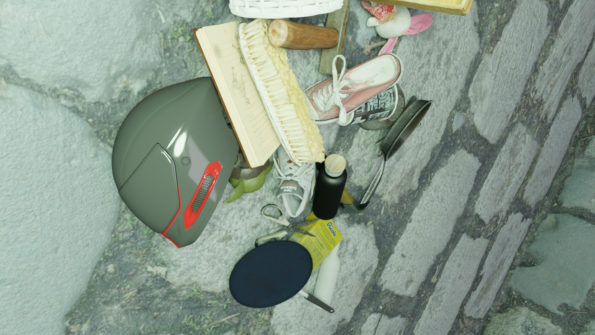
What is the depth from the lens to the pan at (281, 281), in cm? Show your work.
Edges: (235, 299), (329, 305)
True span parallel to the image plane ~ 22.6 cm
Span in pixels = sqrt((329 - 235)**2 + (305 - 299)**2) = 94 px
Focal length ~ 430 px
Depth = focal length * true span / span in pixels = 430 * 22.6 / 94 = 103.4 cm
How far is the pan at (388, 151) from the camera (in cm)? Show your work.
Edges: (426, 100), (359, 202)
True span parallel to the image plane ~ 31.8 cm
Span in pixels = sqrt((426 - 359)**2 + (202 - 100)**2) = 122 px
Depth = focal length * true span / span in pixels = 430 * 31.8 / 122 = 112.1 cm
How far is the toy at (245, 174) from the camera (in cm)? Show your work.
Edges: (242, 152), (224, 202)
True span parallel to the image plane ~ 10.1 cm
Span in pixels = sqrt((242 - 224)**2 + (202 - 152)**2) = 53 px
Depth = focal length * true span / span in pixels = 430 * 10.1 / 53 = 81.9 cm
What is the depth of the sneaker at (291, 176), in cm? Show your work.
Edges: (286, 152), (289, 215)
True span parallel to the image plane ~ 12.8 cm
Span in pixels = sqrt((289 - 286)**2 + (215 - 152)**2) = 63 px
Depth = focal length * true span / span in pixels = 430 * 12.8 / 63 = 87.4 cm
